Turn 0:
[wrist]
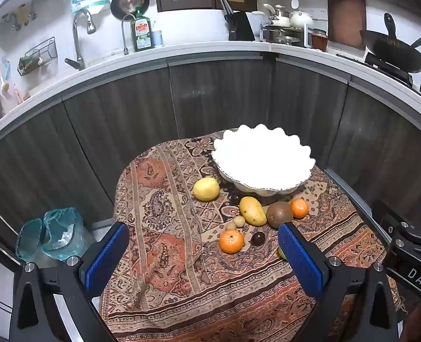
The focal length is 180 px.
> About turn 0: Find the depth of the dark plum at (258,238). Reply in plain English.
The z-distance from the camera to the dark plum at (258,238) is 13 inches.
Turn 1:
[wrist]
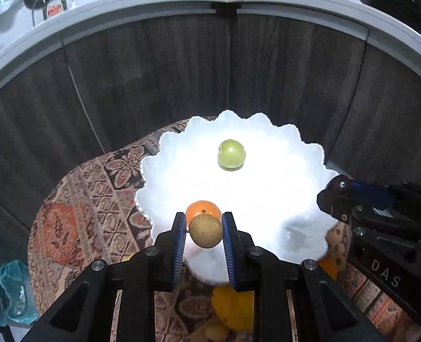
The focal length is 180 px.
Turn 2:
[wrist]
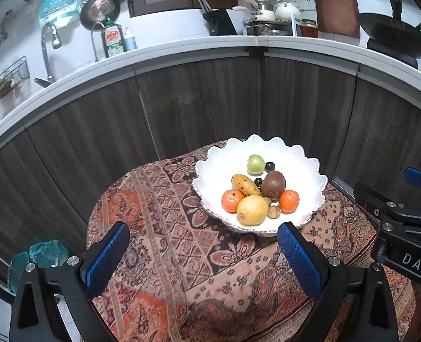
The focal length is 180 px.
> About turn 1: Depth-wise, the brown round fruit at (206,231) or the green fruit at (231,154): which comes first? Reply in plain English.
Depth-wise, of the brown round fruit at (206,231) and the green fruit at (231,154), the nearer is the brown round fruit.
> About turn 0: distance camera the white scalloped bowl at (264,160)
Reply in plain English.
The range from the camera to the white scalloped bowl at (264,160) is 21 inches.
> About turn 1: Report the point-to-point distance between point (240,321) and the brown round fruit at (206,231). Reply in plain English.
Point (240,321) and the brown round fruit at (206,231) are 5 inches apart.
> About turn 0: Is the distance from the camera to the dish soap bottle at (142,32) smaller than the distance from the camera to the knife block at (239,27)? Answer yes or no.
yes
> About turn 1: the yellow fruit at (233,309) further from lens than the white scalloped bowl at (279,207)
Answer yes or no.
no
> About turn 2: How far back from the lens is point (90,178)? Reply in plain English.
The estimated depth of point (90,178) from the camera is 21 inches.
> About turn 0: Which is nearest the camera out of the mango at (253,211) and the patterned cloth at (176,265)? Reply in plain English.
In the depth comparison of the mango at (253,211) and the patterned cloth at (176,265), the closer one is the patterned cloth.
